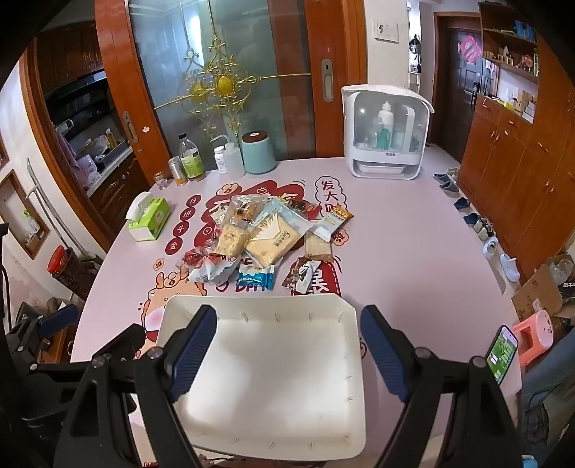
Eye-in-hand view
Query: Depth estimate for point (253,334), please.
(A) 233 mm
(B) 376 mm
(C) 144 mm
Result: B
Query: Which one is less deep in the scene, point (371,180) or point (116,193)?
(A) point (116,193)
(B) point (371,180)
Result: B
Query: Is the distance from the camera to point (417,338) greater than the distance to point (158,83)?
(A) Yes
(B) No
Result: B
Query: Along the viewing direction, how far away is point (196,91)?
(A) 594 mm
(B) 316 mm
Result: A
